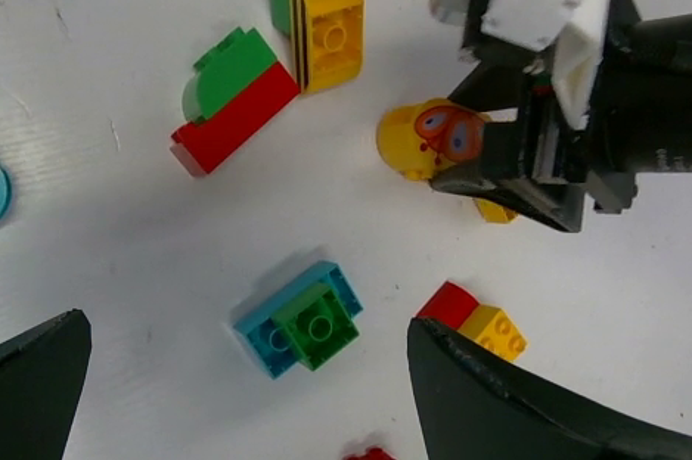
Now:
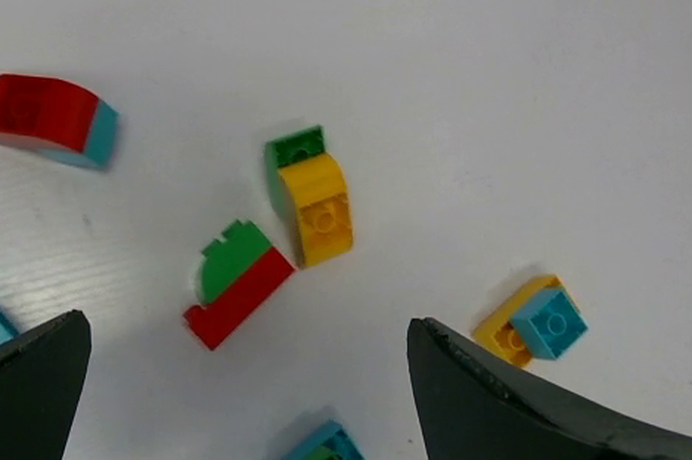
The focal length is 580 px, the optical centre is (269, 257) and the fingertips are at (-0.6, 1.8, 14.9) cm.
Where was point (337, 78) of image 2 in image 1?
out of view
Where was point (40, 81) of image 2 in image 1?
out of view
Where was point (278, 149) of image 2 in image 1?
out of view
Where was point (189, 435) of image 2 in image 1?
[174, 270]
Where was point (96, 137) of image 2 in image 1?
out of view
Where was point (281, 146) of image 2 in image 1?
out of view
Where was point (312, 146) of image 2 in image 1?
out of view
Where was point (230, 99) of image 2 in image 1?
out of view
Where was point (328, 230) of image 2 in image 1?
[337, 49]
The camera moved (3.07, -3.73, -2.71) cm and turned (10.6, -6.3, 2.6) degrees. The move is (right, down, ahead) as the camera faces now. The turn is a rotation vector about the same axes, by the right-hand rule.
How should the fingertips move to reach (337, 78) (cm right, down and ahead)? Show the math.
In image 1: out of view, so can't triangulate
Depth by eye ≈ 36.7 cm
Right of the camera = (x - centre x) × depth / focal length = (337 - 269) × 36.7 / 580 = 4.3 cm
Down from the camera = (y - centre y) × depth / focal length = (78 - 257) × 36.7 / 580 = -11.3 cm
From the fingertips = (right, down, depth) - fingertips = (4.3, -11.3, 36.7) - (-0.6, 1.8, 14.9) = (4.9, -13.1, 21.8) cm
Between the fingers? no
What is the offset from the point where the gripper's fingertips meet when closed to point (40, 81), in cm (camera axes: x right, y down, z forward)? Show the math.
In image 1: out of view, so can't triangulate
Depth by eye ≈ 28.6 cm
Right of the camera = (x - centre x) × depth / focal length = (40 - 269) × 28.6 / 580 = -11.3 cm
Down from the camera = (y - centre y) × depth / focal length = (81 - 257) × 28.6 / 580 = -8.7 cm
From the fingertips = (right, down, depth) - fingertips = (-11.3, -8.7, 28.6) - (-0.6, 1.8, 14.9) = (-10.7, -10.5, 13.7) cm
Between the fingers? no
